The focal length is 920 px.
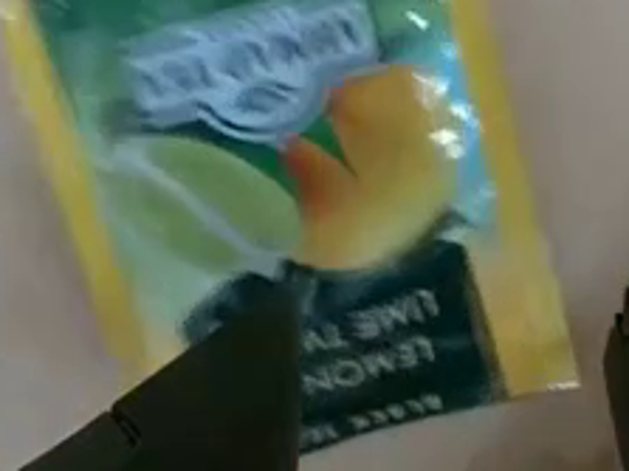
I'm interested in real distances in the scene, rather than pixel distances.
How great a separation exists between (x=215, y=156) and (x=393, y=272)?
0.099 ft

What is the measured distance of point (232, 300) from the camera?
13.4 centimetres

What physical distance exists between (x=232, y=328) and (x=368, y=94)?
4.4cm

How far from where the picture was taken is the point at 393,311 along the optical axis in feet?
0.439

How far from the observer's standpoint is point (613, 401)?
10.5 cm

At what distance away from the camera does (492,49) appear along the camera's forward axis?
12.5 cm

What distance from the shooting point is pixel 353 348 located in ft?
0.444

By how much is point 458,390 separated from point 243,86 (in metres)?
0.055

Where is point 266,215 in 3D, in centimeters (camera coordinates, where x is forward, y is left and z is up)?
(12.9, 0.6, 0.3)

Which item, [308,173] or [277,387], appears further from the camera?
[308,173]

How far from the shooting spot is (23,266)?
5.41 inches

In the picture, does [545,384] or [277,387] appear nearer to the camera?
[277,387]

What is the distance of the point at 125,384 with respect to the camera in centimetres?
13.9

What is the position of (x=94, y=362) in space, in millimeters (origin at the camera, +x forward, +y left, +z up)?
(141, 32, -19)

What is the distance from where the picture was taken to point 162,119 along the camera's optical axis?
0.414 feet

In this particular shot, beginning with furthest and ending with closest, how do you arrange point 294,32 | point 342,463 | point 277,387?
point 342,463, point 294,32, point 277,387

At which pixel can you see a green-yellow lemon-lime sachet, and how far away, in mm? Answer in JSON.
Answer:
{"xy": [283, 162], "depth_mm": 127}

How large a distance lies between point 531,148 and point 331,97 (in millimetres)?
31
